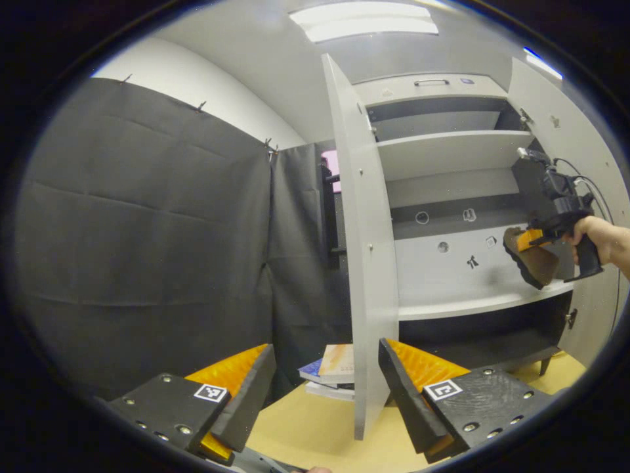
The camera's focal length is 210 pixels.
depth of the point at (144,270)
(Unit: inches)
23.2 in.
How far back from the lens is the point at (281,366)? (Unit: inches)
41.2 in.
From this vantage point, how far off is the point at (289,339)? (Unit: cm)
106.9 cm.
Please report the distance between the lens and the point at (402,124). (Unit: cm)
55.6 cm.
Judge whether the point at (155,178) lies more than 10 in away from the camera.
Yes.
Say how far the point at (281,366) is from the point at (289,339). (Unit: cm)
23.8 cm.
